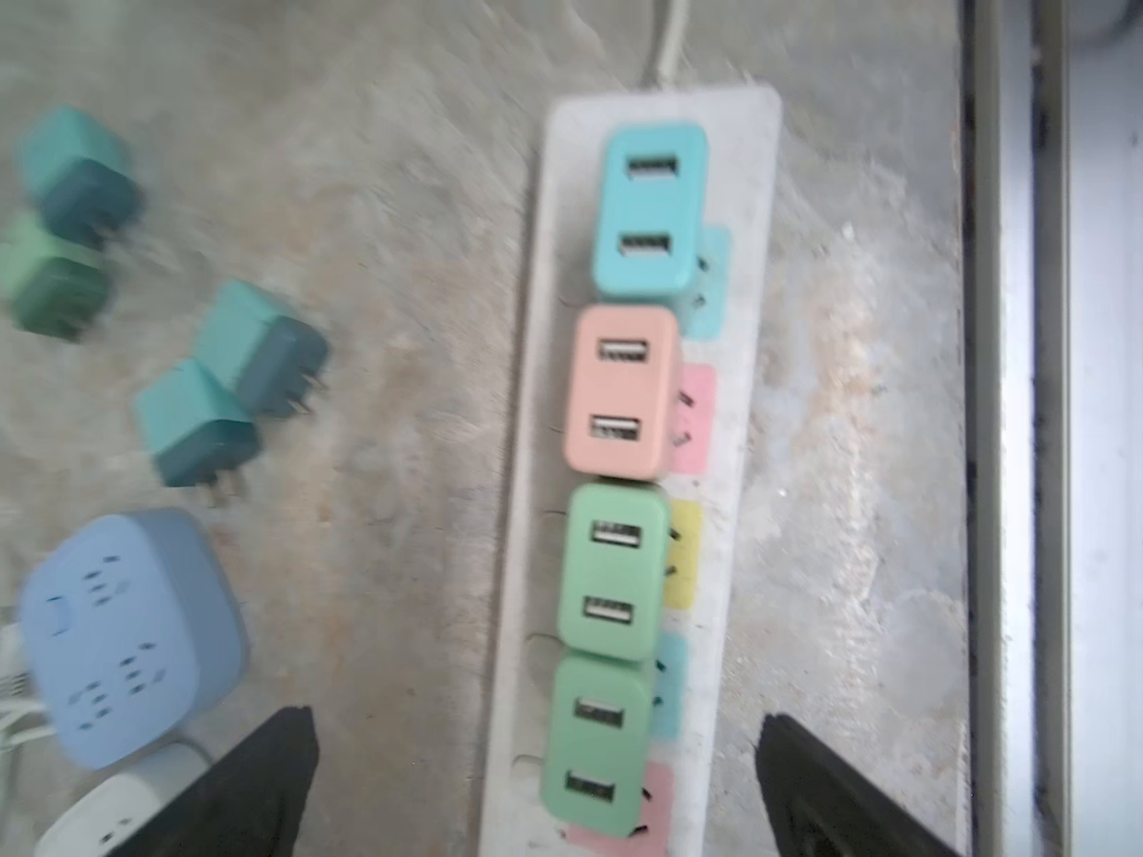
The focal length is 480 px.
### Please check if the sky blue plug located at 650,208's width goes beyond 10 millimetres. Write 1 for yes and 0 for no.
1

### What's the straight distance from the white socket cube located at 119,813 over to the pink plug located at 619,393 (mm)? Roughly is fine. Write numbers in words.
two hundred ninety-two millimetres

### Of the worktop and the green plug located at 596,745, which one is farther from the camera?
the worktop

